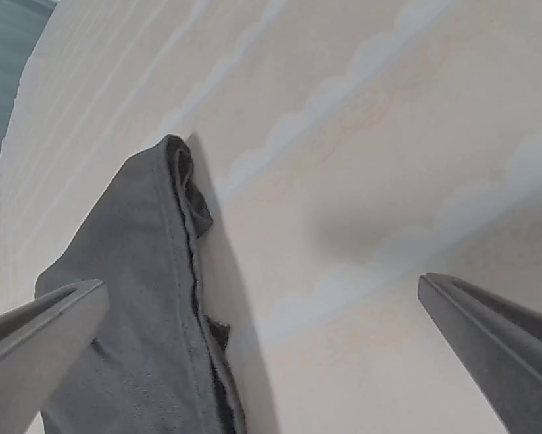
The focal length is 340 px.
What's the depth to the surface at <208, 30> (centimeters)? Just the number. 22
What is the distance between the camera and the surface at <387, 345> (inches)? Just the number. 5
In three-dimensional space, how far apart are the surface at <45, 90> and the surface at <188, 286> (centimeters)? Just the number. 75
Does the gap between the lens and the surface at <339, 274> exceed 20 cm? no
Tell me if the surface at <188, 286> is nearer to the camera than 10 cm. no
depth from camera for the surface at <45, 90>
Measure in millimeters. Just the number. 659
